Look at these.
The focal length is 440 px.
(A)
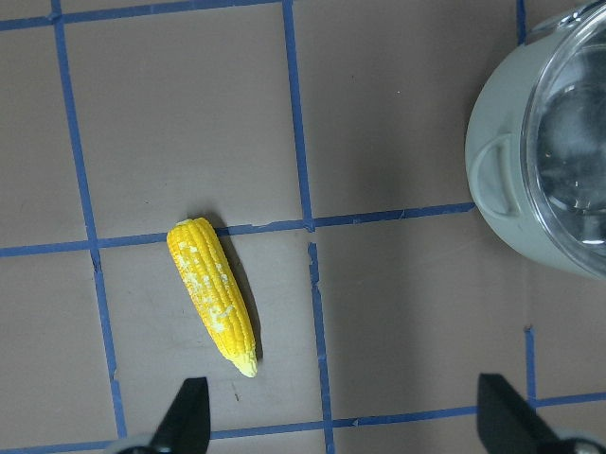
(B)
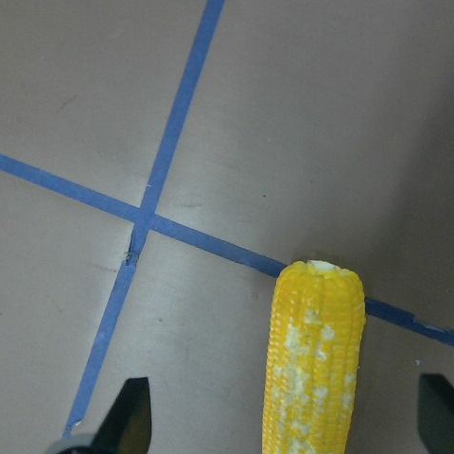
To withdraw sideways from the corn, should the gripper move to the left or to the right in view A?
right
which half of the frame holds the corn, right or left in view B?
right
